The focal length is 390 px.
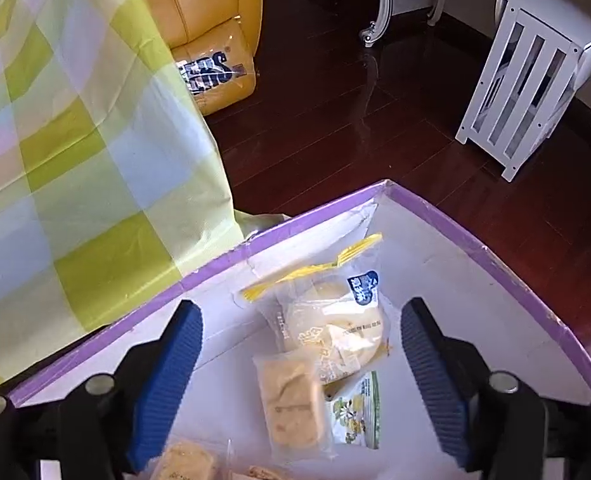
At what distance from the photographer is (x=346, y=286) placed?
0.816ft

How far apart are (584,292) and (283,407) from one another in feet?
3.285

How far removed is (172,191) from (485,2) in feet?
5.420

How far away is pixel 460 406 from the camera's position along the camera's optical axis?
7.0 centimetres

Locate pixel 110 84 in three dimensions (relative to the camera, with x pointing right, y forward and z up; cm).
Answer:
(-11.6, 20.9, 9.5)

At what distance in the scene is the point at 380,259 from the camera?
281 mm

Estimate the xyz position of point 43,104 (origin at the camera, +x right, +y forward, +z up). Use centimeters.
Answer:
(-18.4, 22.8, 9.4)

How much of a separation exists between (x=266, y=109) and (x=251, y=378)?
39.56 inches

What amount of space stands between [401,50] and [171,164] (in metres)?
1.466

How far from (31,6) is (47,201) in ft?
0.665

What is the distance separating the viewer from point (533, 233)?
0.949 meters

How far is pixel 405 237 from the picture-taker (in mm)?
257

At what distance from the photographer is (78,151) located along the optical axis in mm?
211

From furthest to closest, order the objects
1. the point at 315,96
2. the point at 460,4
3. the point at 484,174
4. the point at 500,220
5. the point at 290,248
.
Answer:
1. the point at 460,4
2. the point at 315,96
3. the point at 484,174
4. the point at 500,220
5. the point at 290,248

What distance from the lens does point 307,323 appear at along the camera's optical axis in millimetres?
246

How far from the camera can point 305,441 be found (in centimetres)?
24.3

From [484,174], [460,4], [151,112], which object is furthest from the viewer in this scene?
[460,4]

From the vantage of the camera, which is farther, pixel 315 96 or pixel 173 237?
pixel 315 96

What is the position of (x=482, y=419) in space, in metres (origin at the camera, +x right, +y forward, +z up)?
(0.038, 0.068, -0.038)

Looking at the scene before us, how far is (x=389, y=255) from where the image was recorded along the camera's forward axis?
27.5cm

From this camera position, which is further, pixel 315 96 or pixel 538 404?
pixel 315 96

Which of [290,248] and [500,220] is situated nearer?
[290,248]

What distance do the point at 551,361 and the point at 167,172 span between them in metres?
0.260
